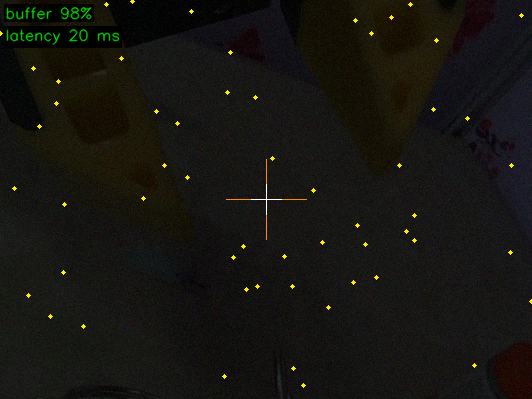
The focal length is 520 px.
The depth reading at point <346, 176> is 24.4 inches.
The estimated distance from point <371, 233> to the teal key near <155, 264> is 10.1 inches.
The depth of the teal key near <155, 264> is 15.8 inches.
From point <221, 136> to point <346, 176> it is 6.3 inches.
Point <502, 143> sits 33.5 inches from the camera.
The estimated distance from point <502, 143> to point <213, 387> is 27.1 inches.
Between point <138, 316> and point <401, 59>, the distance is 11.7 inches.
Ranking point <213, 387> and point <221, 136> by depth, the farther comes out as point <221, 136>.
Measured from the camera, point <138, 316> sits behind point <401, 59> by 9.7 inches.
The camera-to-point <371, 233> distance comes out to 22.2 inches.
